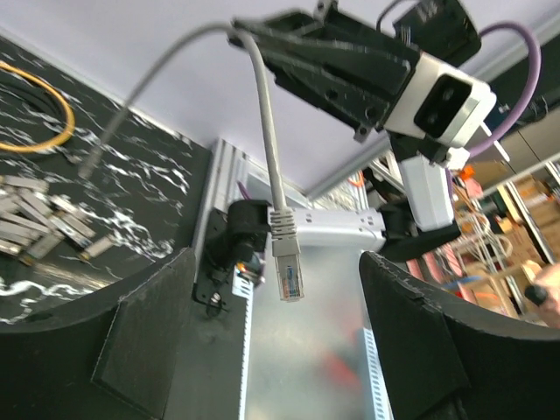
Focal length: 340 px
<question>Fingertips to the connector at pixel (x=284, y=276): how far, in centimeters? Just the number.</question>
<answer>1.8</answer>
